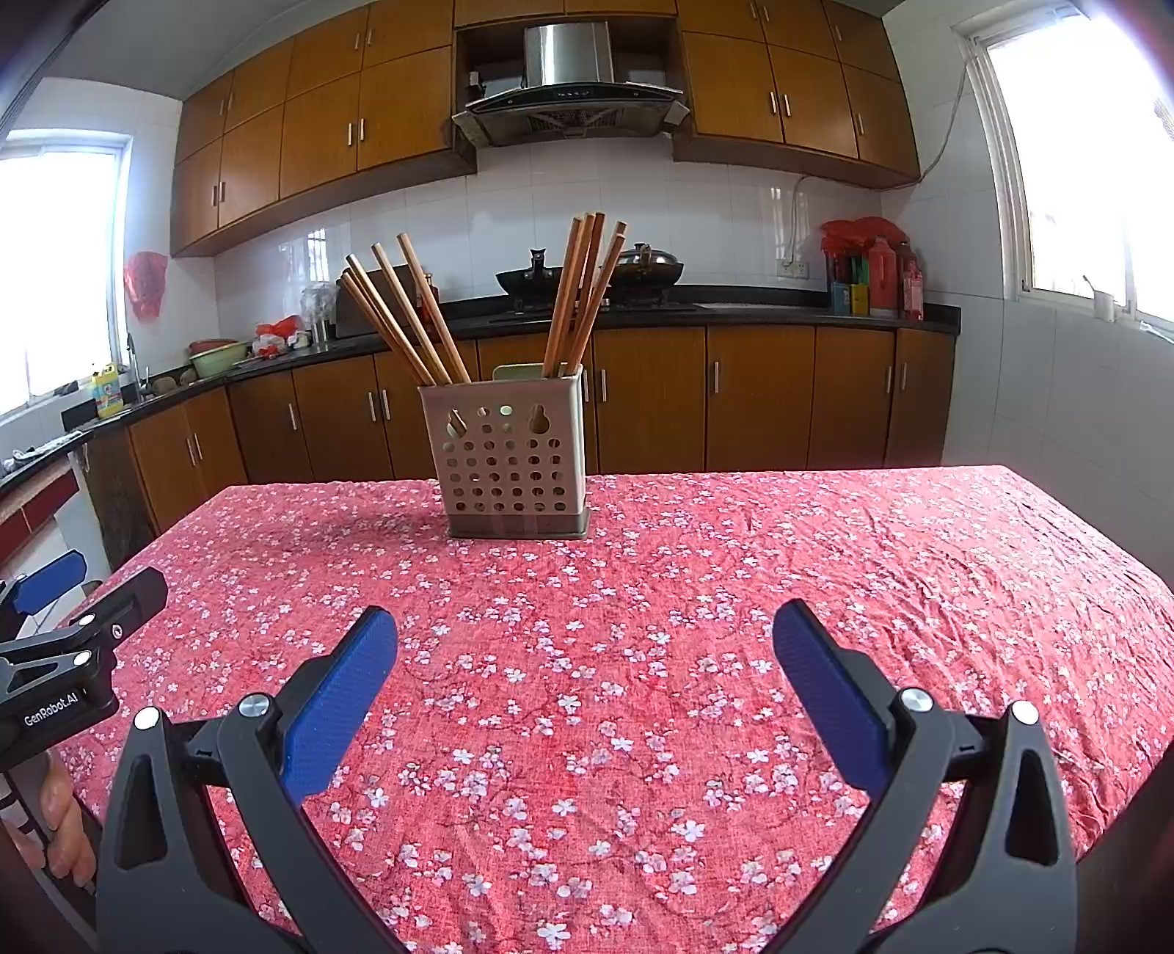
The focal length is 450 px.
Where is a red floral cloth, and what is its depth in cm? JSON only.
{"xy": [588, 756], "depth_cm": 18.8}
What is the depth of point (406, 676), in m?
0.237
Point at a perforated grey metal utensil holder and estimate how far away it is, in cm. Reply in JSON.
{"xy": [507, 439], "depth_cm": 35.4}
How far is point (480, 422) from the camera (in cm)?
34.9
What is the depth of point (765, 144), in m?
1.293
